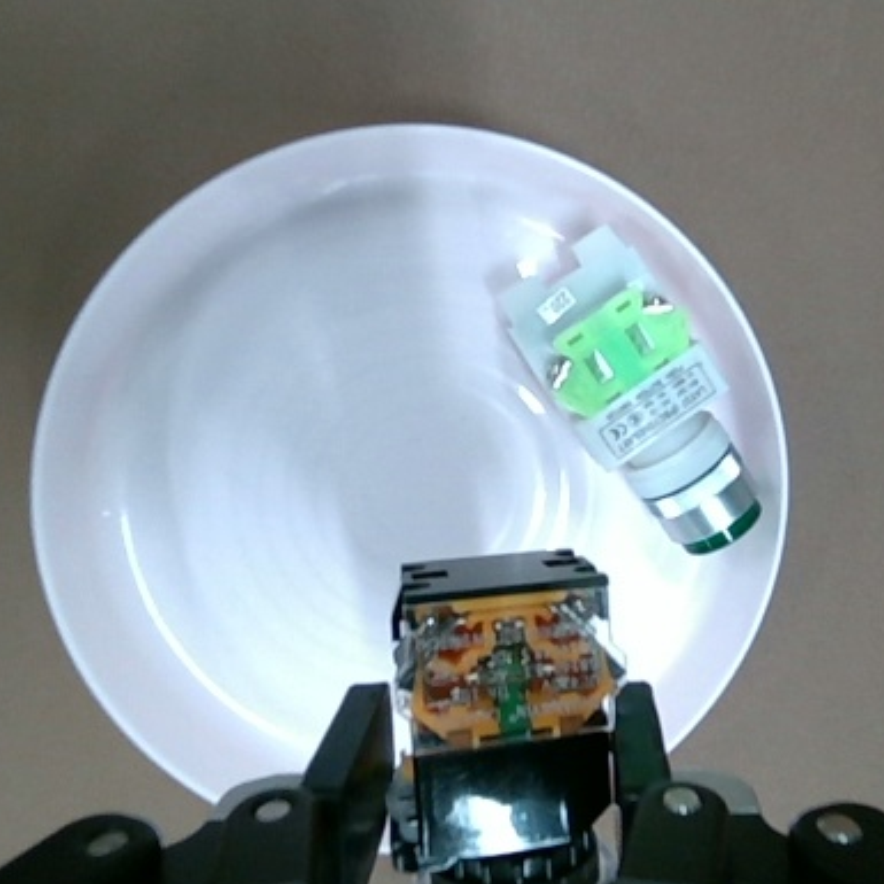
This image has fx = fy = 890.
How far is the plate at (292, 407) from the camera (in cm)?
21.5
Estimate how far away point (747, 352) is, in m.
0.223
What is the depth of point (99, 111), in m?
0.212
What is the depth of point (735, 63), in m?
0.230
